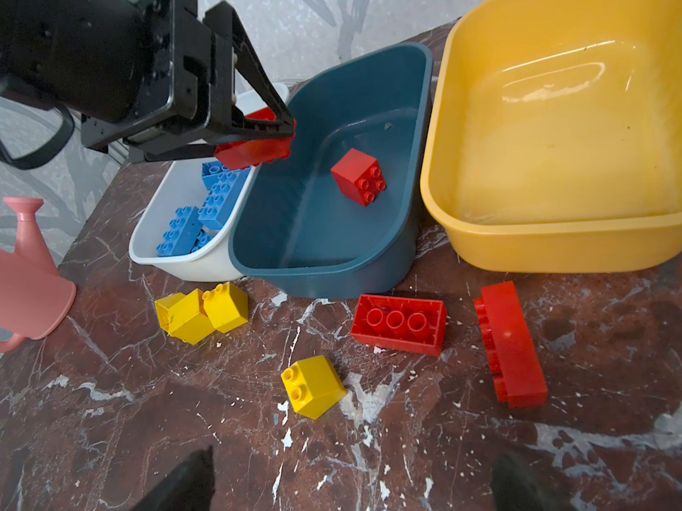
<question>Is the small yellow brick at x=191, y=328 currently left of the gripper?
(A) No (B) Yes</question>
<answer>(B)</answer>
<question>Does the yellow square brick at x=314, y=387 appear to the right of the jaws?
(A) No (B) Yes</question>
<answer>(A)</answer>
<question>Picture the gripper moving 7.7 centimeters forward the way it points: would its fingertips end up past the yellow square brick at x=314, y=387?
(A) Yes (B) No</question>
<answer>(B)</answer>
